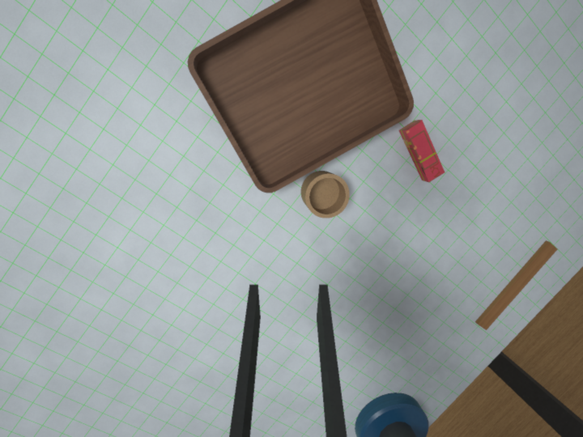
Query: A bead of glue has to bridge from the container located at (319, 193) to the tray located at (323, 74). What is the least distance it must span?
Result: Approx. 0.6 cm
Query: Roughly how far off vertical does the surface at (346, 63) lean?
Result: Approx. 90°
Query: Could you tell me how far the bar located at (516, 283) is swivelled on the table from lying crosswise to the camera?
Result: Approx. 54°
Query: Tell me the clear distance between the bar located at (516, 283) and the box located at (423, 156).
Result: Approx. 16.8 cm
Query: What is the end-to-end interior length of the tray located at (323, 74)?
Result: Approx. 15.0 cm
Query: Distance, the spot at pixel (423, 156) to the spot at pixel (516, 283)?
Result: Approx. 20.5 cm
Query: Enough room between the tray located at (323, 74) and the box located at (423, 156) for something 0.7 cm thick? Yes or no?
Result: Yes
